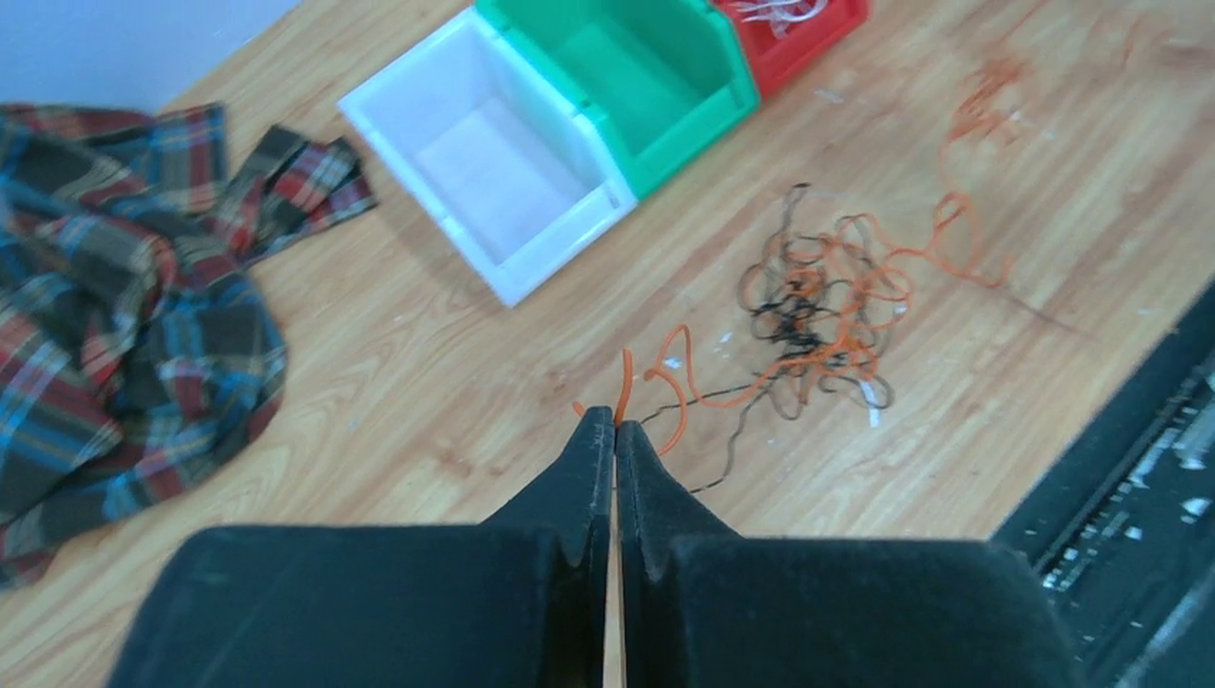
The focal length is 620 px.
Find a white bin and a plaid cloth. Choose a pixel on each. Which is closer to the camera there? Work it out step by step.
White bin: pixel (487, 144), depth ≈ 49.9 cm
Plaid cloth: pixel (141, 340), depth ≈ 44.3 cm
Comparison: 44.3 < 49.9
Closer to the camera: plaid cloth
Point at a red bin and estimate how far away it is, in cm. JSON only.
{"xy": [783, 56], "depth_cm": 45.6}
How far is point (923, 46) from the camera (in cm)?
49.9
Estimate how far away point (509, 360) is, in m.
0.449
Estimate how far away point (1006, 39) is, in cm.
49.5
